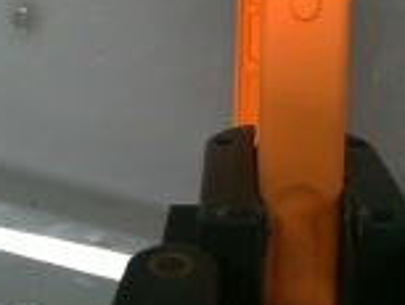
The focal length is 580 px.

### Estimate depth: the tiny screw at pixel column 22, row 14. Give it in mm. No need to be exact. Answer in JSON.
{"value_mm": 156}

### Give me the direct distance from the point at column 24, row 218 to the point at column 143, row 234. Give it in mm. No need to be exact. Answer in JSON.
{"value_mm": 34}

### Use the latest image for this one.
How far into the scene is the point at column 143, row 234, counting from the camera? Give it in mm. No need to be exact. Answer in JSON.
{"value_mm": 160}

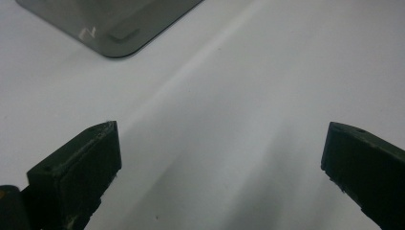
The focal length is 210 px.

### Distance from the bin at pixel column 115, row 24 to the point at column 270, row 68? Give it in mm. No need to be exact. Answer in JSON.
{"value_mm": 146}

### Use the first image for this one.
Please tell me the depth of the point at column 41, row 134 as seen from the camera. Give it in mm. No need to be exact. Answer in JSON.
{"value_mm": 160}

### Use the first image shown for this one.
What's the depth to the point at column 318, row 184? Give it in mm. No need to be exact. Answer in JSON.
{"value_mm": 76}

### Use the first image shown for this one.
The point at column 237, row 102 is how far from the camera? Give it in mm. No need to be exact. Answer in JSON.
{"value_mm": 148}

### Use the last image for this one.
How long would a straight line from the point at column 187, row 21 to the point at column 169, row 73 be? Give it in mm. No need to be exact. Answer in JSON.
{"value_mm": 66}

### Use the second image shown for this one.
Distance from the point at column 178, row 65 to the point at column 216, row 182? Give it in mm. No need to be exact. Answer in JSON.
{"value_mm": 96}

